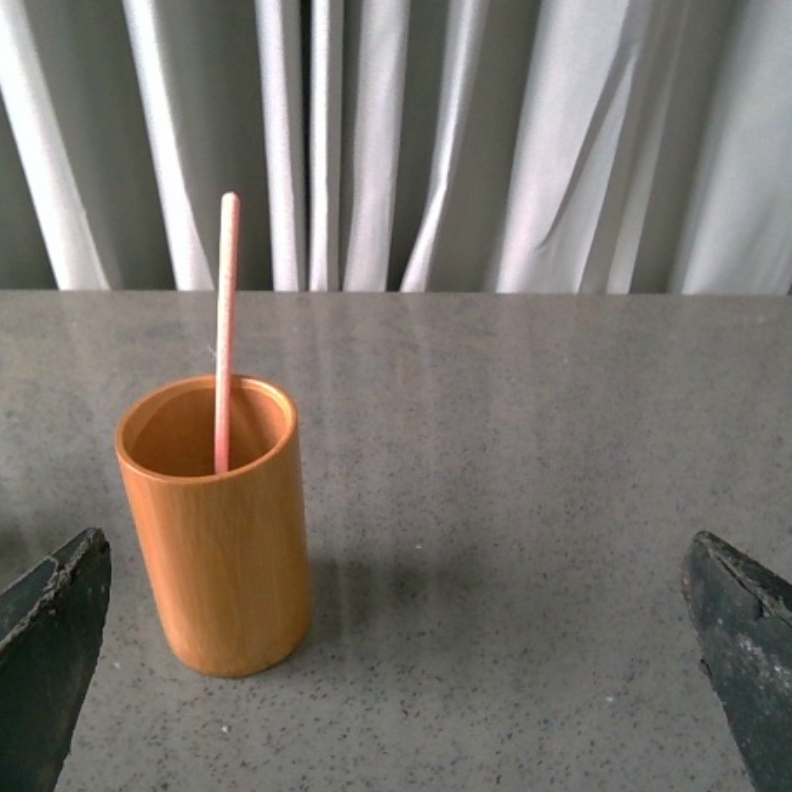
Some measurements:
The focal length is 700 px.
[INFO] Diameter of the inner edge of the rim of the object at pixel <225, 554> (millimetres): 76
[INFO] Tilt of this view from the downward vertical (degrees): 56
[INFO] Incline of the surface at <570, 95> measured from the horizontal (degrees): 87
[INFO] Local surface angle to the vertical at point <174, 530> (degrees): 1
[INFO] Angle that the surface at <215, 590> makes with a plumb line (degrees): 0
